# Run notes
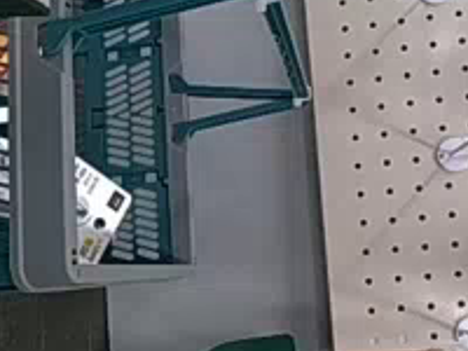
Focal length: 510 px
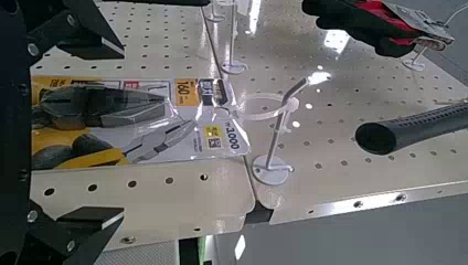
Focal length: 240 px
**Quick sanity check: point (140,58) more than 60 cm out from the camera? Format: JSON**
{"answer": false}

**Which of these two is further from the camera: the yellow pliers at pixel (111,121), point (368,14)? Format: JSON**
{"answer": "point (368,14)"}

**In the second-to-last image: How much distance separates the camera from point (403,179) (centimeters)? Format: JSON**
{"answer_cm": 48.9}

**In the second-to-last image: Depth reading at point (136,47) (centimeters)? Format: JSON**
{"answer_cm": 48.9}

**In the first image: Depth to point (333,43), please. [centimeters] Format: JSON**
{"answer_cm": 52.9}

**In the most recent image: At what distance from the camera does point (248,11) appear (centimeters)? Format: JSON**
{"answer_cm": 49.8}

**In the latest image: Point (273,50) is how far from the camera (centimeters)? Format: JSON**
{"answer_cm": 38.6}

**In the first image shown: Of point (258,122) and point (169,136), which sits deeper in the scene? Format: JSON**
{"answer": "point (258,122)"}

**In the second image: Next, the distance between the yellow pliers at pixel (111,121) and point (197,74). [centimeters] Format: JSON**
{"answer_cm": 19.8}

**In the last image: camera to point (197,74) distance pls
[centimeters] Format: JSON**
{"answer_cm": 31.0}

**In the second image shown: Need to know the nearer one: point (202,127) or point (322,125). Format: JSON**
{"answer": "point (202,127)"}

